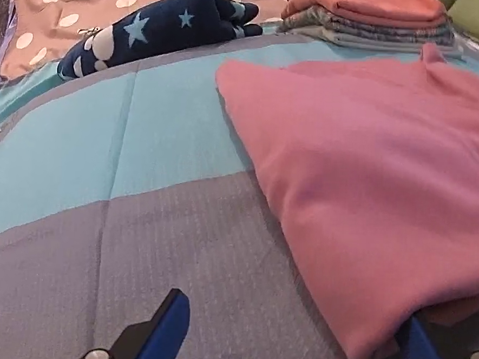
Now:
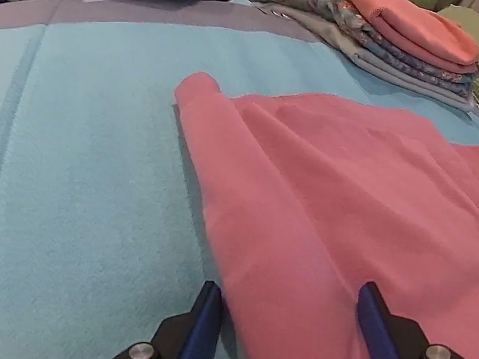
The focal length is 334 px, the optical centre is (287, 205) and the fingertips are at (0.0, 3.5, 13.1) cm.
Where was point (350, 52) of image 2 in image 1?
[334, 39]
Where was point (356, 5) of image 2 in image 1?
[325, 6]
